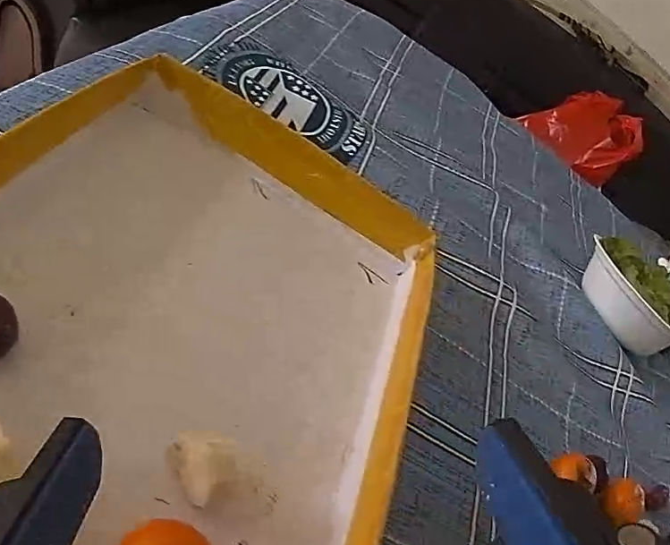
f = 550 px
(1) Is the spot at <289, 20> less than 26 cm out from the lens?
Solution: No
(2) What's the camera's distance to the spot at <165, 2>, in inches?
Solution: 50.2 in
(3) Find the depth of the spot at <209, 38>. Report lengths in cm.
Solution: 45.2 cm
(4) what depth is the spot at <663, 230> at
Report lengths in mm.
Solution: 1554 mm
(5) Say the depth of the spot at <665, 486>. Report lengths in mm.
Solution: 409 mm
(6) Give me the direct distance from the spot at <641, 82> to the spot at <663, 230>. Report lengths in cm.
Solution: 47.9 cm
